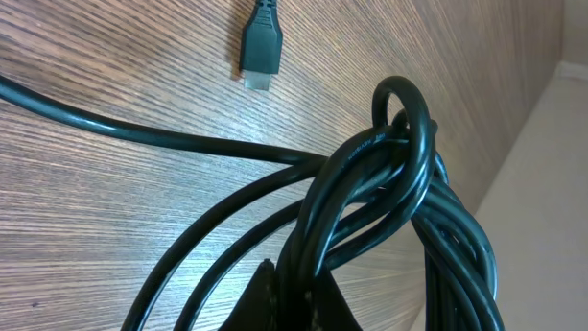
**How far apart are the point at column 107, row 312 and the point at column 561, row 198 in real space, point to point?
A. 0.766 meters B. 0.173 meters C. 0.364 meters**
A. 0.766 meters

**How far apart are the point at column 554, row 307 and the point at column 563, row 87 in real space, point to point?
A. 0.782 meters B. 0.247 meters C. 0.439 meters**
C. 0.439 meters

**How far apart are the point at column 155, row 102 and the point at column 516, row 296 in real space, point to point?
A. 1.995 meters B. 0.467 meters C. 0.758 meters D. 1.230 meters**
C. 0.758 meters

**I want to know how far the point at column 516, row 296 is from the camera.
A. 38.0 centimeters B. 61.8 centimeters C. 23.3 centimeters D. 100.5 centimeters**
B. 61.8 centimeters

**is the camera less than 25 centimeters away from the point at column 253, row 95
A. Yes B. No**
A. Yes

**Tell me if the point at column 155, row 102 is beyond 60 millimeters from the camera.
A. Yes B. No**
A. Yes

